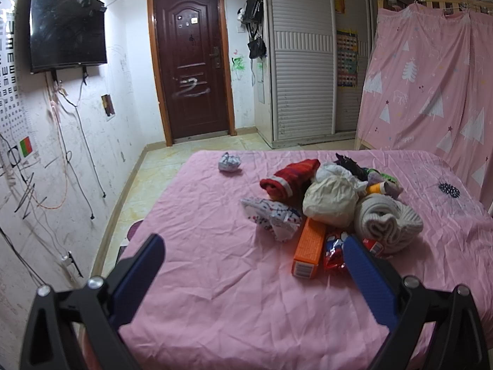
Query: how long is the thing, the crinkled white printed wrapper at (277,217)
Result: about 0.061 meters
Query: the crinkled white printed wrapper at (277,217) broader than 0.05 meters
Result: no
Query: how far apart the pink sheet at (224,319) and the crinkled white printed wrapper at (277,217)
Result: about 0.113 meters
